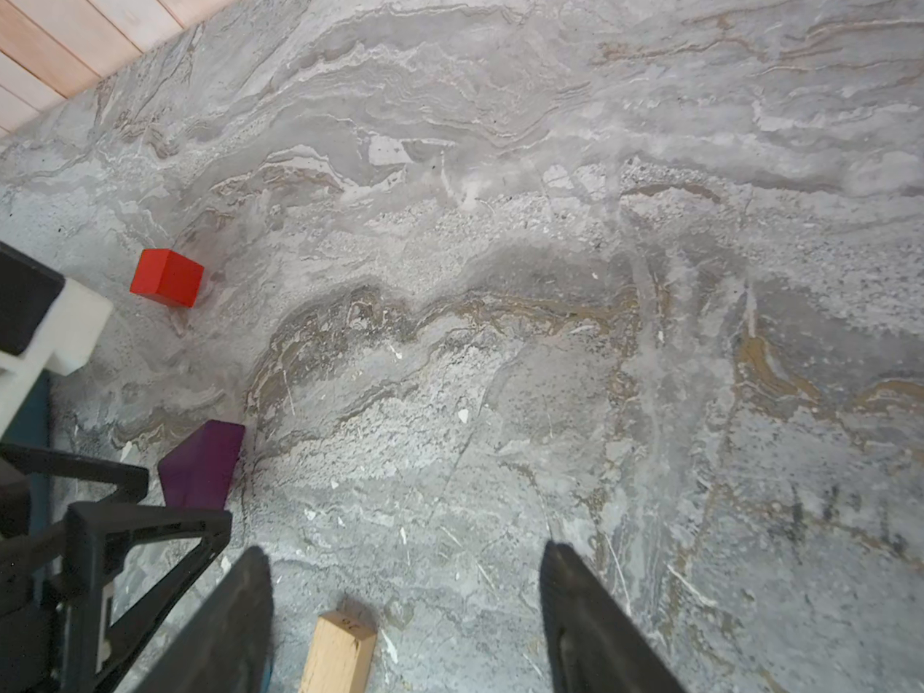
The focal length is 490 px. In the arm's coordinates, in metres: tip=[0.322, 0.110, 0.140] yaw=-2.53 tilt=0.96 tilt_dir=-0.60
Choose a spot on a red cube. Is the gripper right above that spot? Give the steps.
Red cube: at (170, 275)
Going straight down, the gripper lands at: (554, 547)
Error right in the picture ~ -0.233 m
Error up in the picture ~ 0.151 m
Picture right, in the arm's axes = (cos(yaw), sin(yaw)) = (cos(-2.53), sin(-2.53)) = (-0.819, -0.574)
Picture up, in the arm's axes = (-sin(yaw), cos(yaw)) = (0.574, -0.819)
Move = error right * picture right + error up * picture up = -0.233 * (-0.819, -0.574) + 0.151 * (0.574, -0.819) = (0.278, 0.010) m
New position = tip + move = (0.322, 0.110) + (0.278, 0.010) = (0.600, 0.120) m
Distance to move = sqrt(0.278**2 + 0.010**2) = 0.278 m
Lined up (within 0.02 m)? 0.278 >= 0.02, so no
